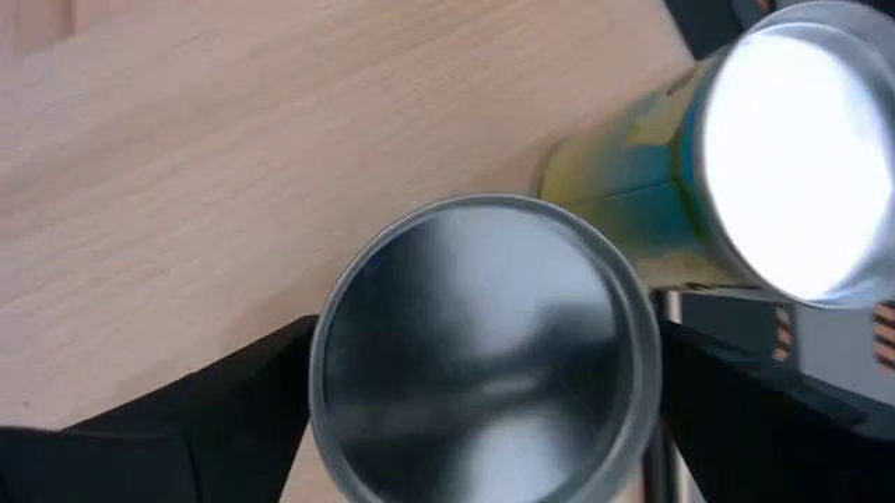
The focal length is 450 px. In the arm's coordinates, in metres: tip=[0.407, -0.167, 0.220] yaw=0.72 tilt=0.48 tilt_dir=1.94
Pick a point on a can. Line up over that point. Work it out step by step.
Can: at (729, 180)
Where the gripper would land: (487, 330)
Gap right in the image ~ 0.052 m
Gap up in the image ~ 0.034 m
Image right, in the arm's axes = (cos(yaw), sin(yaw)) = (cos(0.72), sin(0.72)) = (0.752, 0.659)
Image up, in the arm's axes = (-sin(yaw), cos(yaw)) = (-0.659, 0.752)
Move = gap right * image right + gap up * image up = 0.052 * (0.752, 0.659) + 0.034 * (-0.659, 0.752) = (0.017, 0.060) m
Target = tip + move = (0.407, -0.167) + (0.017, 0.060) = (0.424, -0.107) m
Length of the move = sqrt(0.017**2 + 0.060**2) = 0.062 m
Already lined up (within 0.02 m)? 0.062 >= 0.02, so no
